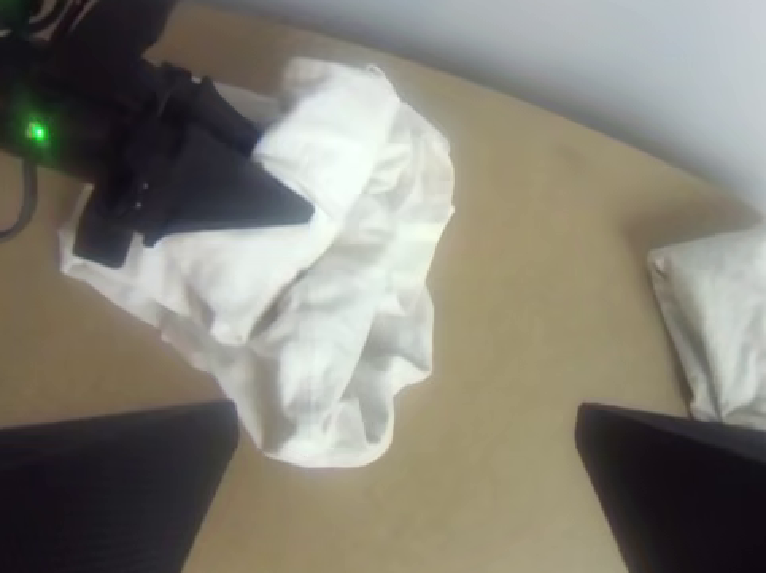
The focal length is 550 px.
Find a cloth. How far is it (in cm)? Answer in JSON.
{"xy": [291, 305], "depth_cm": 26.7}
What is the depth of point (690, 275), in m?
0.342
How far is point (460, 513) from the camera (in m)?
0.299
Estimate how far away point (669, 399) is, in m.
0.337
